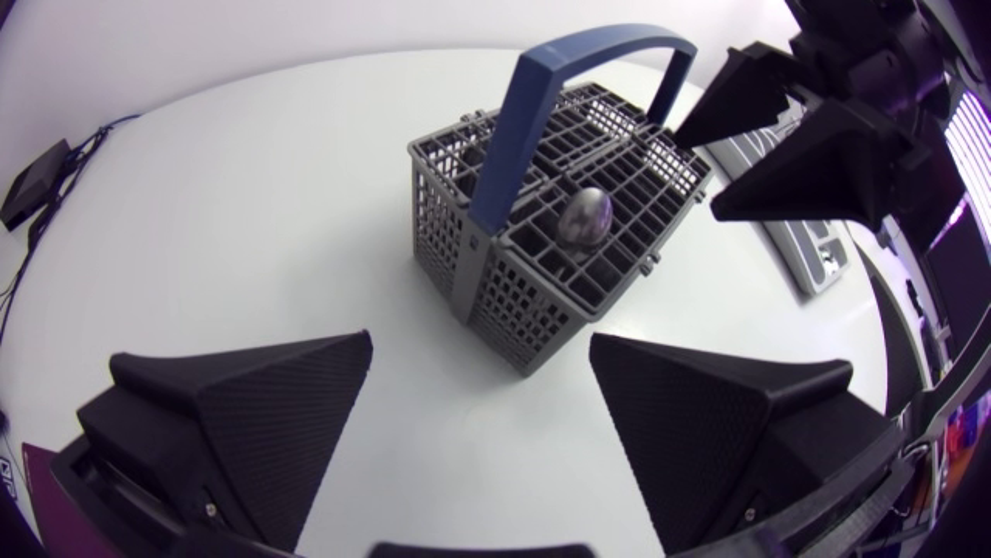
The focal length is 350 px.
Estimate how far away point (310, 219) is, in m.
0.306
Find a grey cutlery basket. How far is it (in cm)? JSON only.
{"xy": [449, 233], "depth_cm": 21.8}
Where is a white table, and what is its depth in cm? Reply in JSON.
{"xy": [233, 202], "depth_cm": 30.1}
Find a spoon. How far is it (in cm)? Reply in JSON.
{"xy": [586, 217], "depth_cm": 16.2}
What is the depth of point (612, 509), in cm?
19.9
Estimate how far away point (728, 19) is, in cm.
64.8
